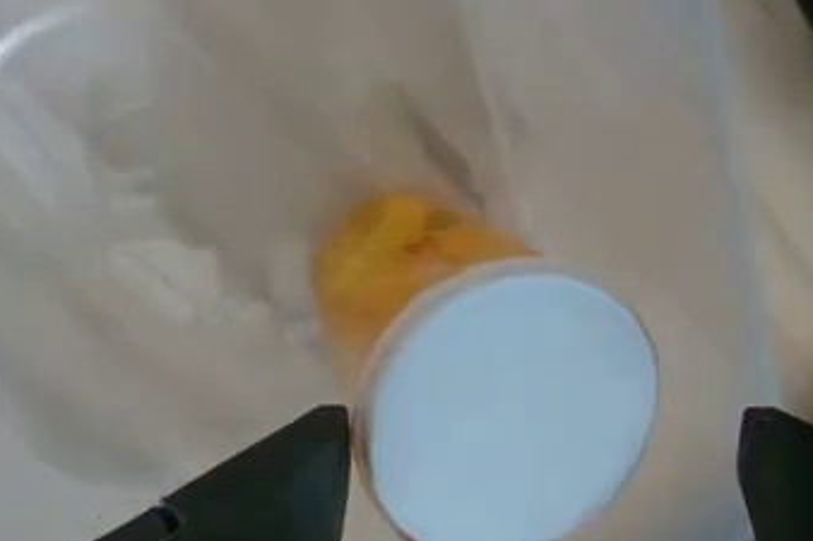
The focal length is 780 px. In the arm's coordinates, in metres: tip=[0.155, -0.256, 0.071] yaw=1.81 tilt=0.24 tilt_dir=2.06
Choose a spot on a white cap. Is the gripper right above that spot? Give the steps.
White cap: at (511, 407)
Spot straight below the gripper: (545, 417)
Error right in the picture ≈ -0.006 m
Error up in the picture ≈ 0.002 m
Picture right, in the arm's axes = (cos(yaw), sin(yaw)) = (cos(1.81), sin(1.81)) = (-0.237, 0.972)
Picture up, in the arm's axes = (-sin(yaw), cos(yaw)) = (-0.972, -0.237)
Move = error right × picture right + error up × picture up = -0.006 × (-0.237, 0.972) + 0.002 × (-0.972, -0.237) = (-0.001, -0.006) m
New position = tip + move = (0.155, -0.256) + (-0.001, -0.006) = (0.154, -0.262) m
Distance to move = √((-0.001)² + (-0.006)²) = 0.006 m
Lined up (within 0.02 m)? 0.006 < 0.02, so yes
